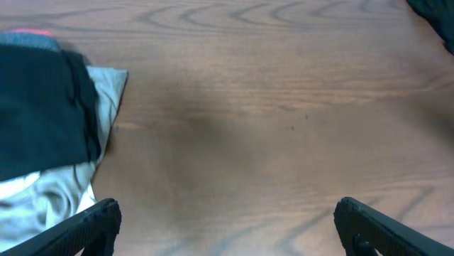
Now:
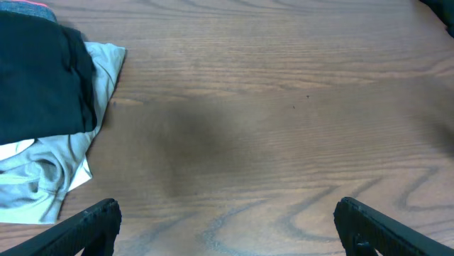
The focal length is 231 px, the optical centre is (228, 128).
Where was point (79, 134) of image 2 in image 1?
[83, 163]
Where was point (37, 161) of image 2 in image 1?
[44, 193]
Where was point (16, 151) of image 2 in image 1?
[24, 185]
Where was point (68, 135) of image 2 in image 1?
[73, 165]
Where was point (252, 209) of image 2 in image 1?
[251, 233]
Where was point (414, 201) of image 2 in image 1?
[409, 222]
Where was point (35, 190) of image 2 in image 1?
[43, 223]
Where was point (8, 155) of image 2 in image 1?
[17, 190]
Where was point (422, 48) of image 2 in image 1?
[420, 64]
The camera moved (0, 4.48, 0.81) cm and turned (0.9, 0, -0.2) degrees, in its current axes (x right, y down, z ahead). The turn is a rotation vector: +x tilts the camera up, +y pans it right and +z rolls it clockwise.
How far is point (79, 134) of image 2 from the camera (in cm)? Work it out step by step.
Same point in image 1: (83, 163)
Lens distortion: small
Corrected for the turn = (83, 163) rotated by (-0.9, 0, 0.2) degrees = (83, 166)
Disparity in y = 166 - 134 = 32 px
Pixels from centre = 166 - 128 = 38 px
Depth = (focal length * move down - pixels from centre * move ahead) / disparity = (231 * 4.48 - 38 * 0.81) / 32 = (1034.88 - 30.78) / 32 = 1004.1 / 32 = 31.4 cm
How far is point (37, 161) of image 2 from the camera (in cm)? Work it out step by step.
Same point in image 1: (44, 193)
Lens distortion: small
Corrected for the turn = (44, 193) rotated by (-0.9, 0, 0.2) degrees = (43, 196)
Disparity in y = 196 - 161 = 35 px
Pixels from centre = 196 - 128 = 68 px
Depth = (focal length * move down - pixels from centre * move ahead) / disparity = (231 * 4.48 - 68 * 0.81) / 35 = (1034.88 - 55.08) / 35 = 979.8 / 35 = 28.0 cm
